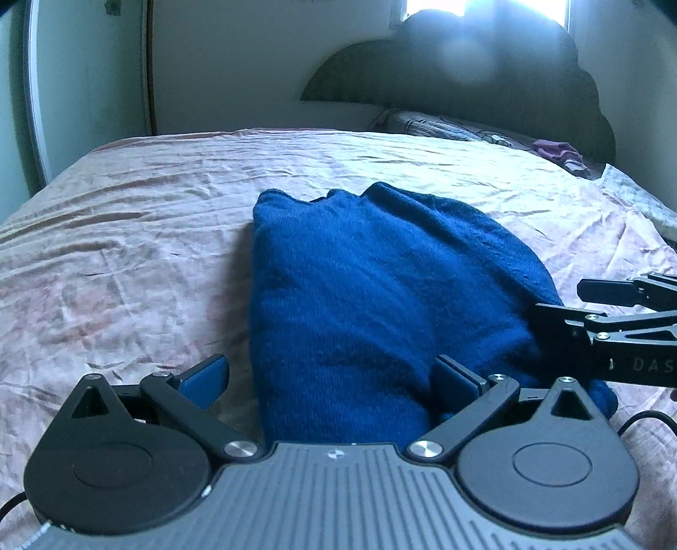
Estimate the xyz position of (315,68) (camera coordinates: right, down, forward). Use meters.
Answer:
(-0.080, -0.949, 1.151)

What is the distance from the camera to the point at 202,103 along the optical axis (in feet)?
3.906

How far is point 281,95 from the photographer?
1219mm

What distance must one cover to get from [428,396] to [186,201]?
30.4 centimetres

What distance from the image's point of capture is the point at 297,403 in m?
0.108

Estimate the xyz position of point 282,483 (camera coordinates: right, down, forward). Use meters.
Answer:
(-0.009, 0.037, 0.048)

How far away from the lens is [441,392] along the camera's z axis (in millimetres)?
123

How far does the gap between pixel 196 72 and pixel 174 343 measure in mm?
1457

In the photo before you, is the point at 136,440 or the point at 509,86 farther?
the point at 509,86

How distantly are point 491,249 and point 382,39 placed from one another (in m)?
1.365

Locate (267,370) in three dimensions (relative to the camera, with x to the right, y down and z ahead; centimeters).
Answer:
(-2.6, 3.4, 11.8)

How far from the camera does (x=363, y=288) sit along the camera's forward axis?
0.162 meters

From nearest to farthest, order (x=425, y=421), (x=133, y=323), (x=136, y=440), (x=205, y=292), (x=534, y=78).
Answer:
(x=136, y=440) < (x=425, y=421) < (x=133, y=323) < (x=205, y=292) < (x=534, y=78)

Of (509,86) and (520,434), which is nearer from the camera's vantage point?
(520,434)

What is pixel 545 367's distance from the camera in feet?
0.453

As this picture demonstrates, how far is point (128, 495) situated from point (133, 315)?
17.1 centimetres

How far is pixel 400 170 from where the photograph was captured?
43.5cm

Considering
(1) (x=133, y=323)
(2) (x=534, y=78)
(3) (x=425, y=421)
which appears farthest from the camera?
(2) (x=534, y=78)

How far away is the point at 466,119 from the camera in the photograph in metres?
1.294

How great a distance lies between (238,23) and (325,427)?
1.525m

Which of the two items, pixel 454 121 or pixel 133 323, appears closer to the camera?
pixel 133 323

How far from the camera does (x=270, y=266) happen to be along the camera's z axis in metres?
0.164

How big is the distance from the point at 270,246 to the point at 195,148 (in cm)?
42.1
